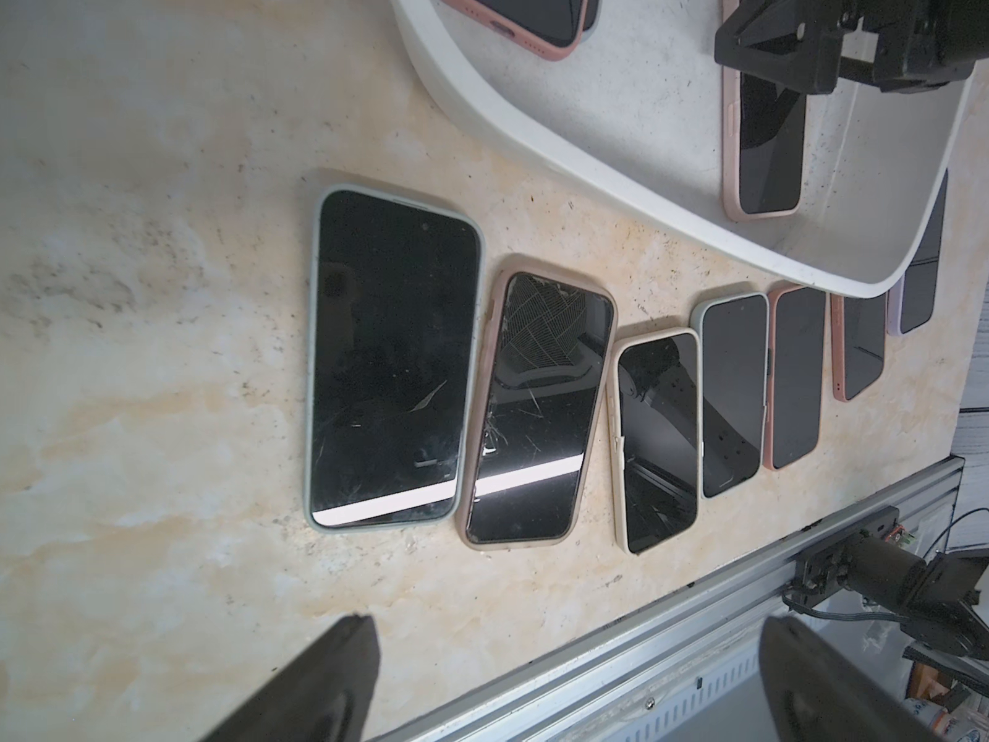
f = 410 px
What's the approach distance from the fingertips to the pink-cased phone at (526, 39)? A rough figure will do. 18 centimetres
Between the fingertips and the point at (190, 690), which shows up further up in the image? The fingertips
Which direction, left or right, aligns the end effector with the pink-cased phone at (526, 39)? Left
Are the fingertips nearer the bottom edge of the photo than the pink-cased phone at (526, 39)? Yes
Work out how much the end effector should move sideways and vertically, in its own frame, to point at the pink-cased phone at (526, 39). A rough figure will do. Left: 1 centimetre, then up: 14 centimetres
